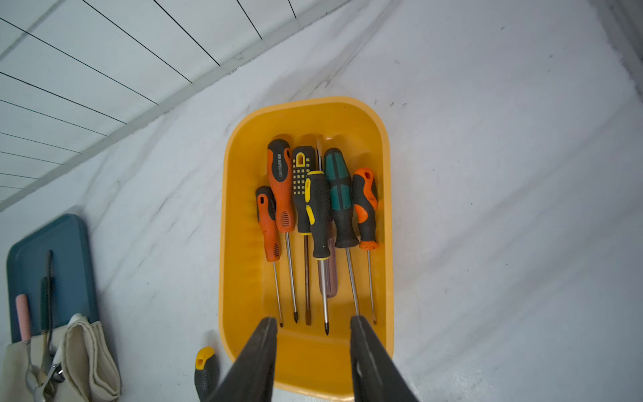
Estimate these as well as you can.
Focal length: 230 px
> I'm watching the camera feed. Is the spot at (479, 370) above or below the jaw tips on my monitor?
In the image, the spot at (479, 370) is below the jaw tips.
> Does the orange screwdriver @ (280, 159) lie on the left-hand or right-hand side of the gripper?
The answer is left.
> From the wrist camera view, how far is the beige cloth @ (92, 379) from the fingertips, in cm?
About 42 centimetres straight-line.
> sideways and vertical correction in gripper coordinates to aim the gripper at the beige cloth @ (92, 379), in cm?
Go 31 centimetres left and 26 centimetres down.
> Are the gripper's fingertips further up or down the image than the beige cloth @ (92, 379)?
In the image, the gripper's fingertips appear further up.
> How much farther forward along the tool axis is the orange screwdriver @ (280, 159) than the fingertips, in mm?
Roughly 176 millimetres.
